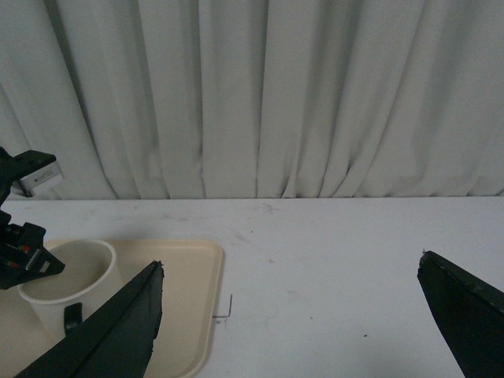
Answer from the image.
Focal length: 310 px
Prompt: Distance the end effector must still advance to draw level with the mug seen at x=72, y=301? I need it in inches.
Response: Around 5.1 inches

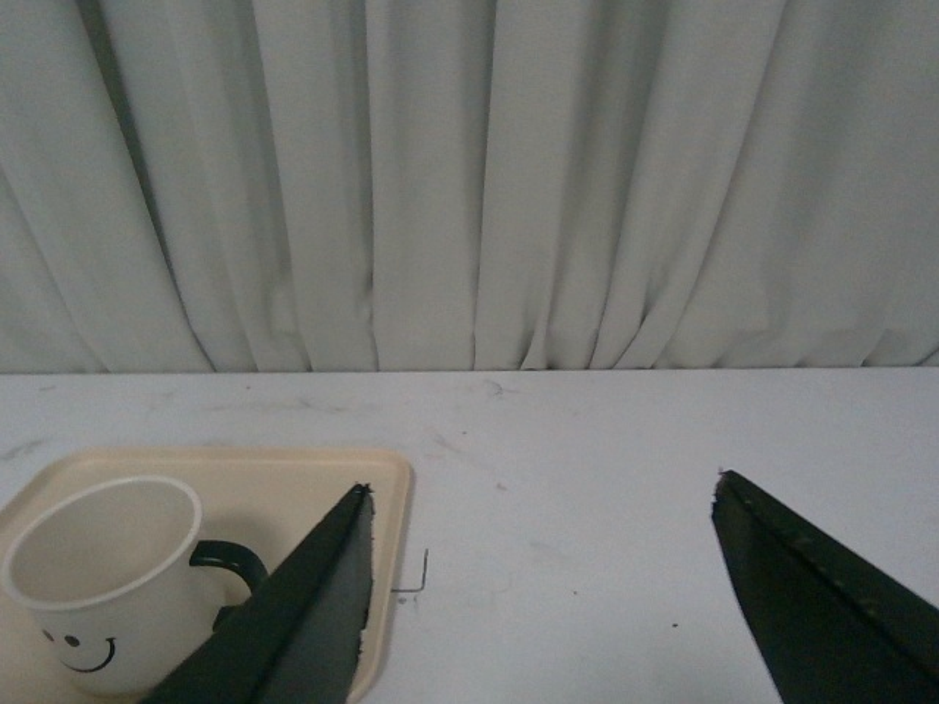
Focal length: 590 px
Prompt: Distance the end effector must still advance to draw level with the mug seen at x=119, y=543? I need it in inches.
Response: Around 7.0 inches

